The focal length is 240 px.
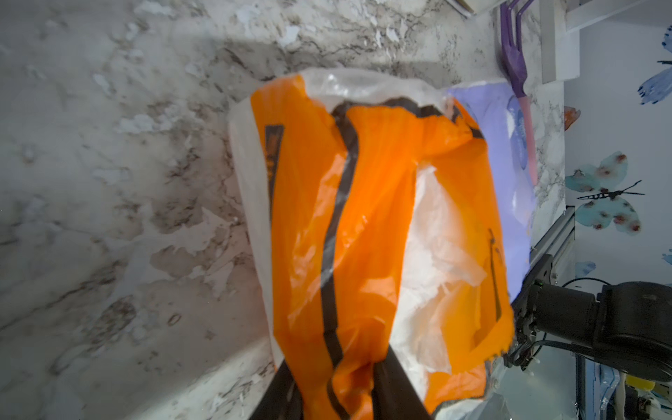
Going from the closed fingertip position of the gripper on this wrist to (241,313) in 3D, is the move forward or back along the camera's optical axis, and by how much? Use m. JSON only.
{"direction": "forward", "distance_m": 0.019}

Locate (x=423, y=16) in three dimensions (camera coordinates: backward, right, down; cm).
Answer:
(-18.6, 6.7, -14.6)

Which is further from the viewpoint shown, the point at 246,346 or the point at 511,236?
the point at 511,236

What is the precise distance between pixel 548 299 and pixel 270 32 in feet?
1.353

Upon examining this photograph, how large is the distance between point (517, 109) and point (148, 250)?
20.6 centimetres

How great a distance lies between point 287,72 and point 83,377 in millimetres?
145

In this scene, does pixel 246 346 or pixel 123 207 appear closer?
pixel 123 207

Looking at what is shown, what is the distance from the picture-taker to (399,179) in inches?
2.45

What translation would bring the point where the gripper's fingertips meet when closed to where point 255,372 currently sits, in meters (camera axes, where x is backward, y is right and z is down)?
(-0.024, -0.042, 0.025)

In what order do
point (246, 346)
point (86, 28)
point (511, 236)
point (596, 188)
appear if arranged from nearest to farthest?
point (86, 28) < point (246, 346) < point (511, 236) < point (596, 188)

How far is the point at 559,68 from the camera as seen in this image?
0.361m

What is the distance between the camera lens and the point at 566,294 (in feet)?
1.004

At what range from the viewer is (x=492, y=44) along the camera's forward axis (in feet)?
0.847

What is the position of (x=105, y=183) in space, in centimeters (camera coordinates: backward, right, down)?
(-8.4, -8.4, -1.0)

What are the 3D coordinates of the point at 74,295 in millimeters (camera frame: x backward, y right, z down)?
(-81, -91, 26)

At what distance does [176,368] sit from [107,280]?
1.72 inches

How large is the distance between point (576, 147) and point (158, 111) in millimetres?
705

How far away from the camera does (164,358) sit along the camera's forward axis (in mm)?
97

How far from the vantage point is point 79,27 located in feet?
0.259

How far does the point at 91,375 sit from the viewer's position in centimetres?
8.4

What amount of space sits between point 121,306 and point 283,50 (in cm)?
12.7

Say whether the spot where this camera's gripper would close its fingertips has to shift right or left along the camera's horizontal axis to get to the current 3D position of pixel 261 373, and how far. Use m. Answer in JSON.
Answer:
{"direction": "left", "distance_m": 0.040}

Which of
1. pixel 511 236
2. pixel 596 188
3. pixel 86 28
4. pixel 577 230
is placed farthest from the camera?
pixel 577 230

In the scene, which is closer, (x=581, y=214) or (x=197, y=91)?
(x=197, y=91)

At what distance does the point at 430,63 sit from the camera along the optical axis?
0.195m

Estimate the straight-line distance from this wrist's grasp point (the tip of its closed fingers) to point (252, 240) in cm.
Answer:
5.8

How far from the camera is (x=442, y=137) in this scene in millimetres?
75
